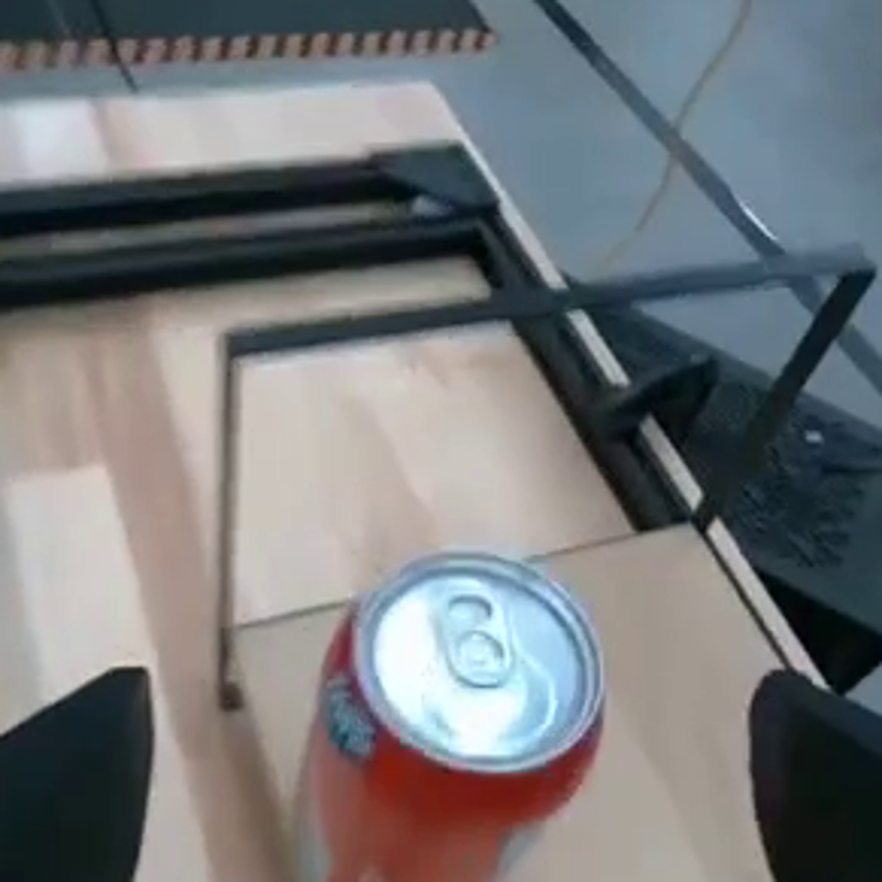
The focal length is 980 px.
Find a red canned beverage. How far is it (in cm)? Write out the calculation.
Pixel: (456, 728)
Edge pixels: (314, 722), (581, 778)
Apparent size = √((581 - 314)² + (778 - 722)²) = 273 px
Physical size ≈ 6.5 cm
Distance = focal length × physical size / apparent size = 980 × 6.5 / 273 = 23.3 cm
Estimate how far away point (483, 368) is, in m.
0.506
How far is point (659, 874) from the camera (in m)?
0.316
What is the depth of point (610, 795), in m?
0.330
